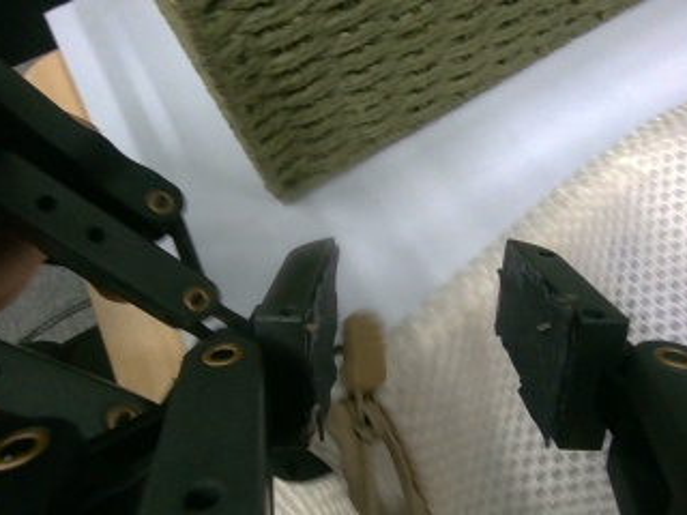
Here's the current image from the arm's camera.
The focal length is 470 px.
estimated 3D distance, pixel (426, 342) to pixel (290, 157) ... 10.4 cm
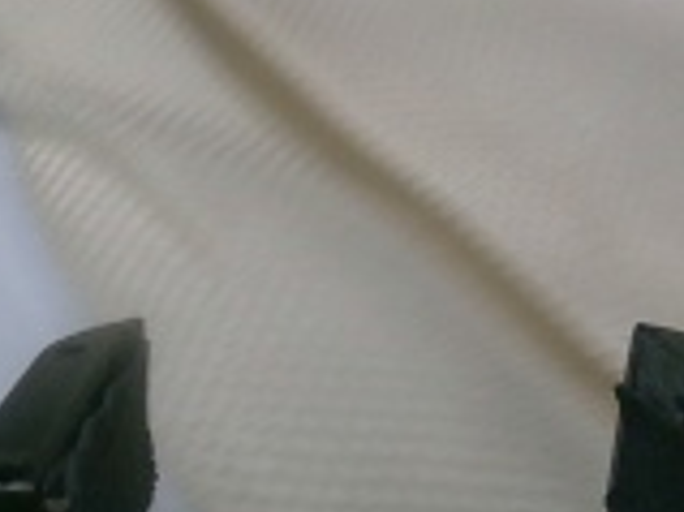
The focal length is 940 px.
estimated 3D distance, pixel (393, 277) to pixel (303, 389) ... 3.5 cm
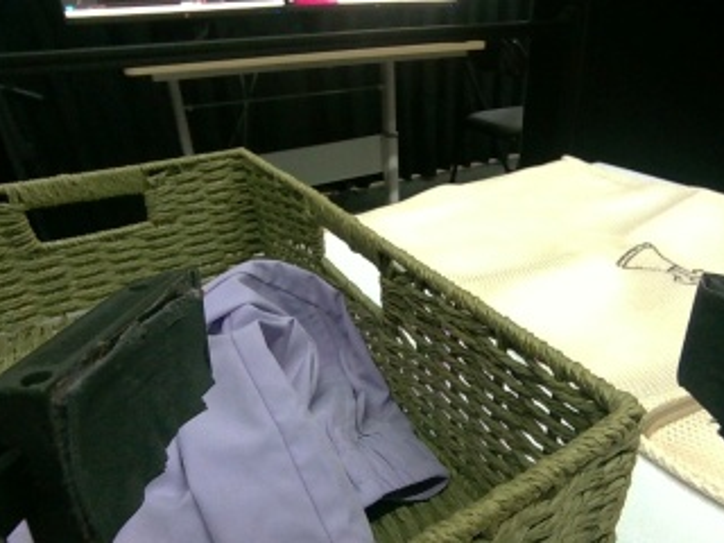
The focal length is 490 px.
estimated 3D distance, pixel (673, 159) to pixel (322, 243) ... 113.9 cm
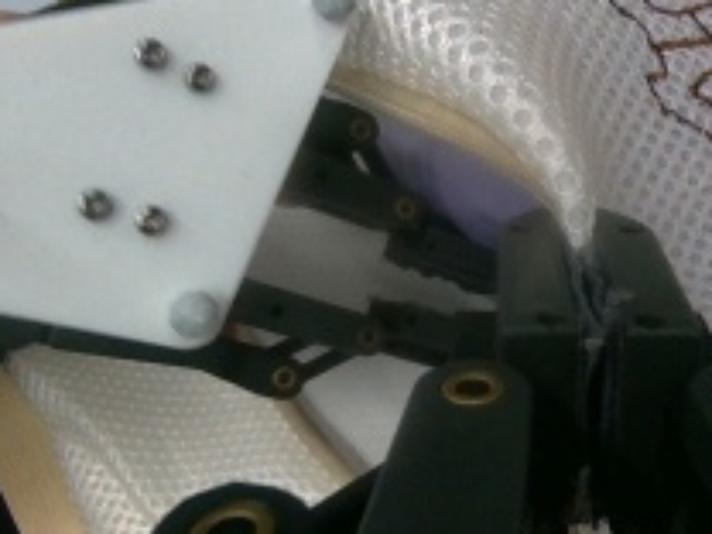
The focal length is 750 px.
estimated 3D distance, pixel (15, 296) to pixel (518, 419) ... 6.8 cm
